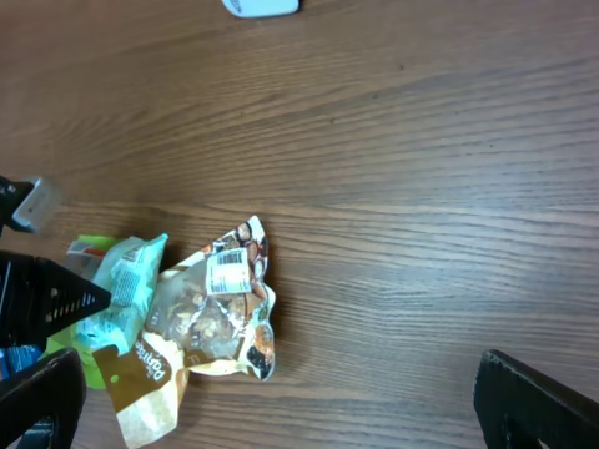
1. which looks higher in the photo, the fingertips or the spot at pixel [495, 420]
The fingertips.
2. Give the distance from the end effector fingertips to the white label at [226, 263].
29.9 centimetres.
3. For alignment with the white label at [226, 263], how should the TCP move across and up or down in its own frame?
Left by 5.0 centimetres, then down by 12.7 centimetres.
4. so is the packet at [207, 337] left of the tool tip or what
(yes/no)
Yes.
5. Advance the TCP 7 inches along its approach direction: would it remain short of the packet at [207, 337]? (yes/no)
Yes.
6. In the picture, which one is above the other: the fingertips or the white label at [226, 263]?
The white label at [226, 263].
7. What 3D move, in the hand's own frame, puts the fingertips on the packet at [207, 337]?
Left by 6.6 centimetres, then down by 18.5 centimetres, then forward by 22.8 centimetres.
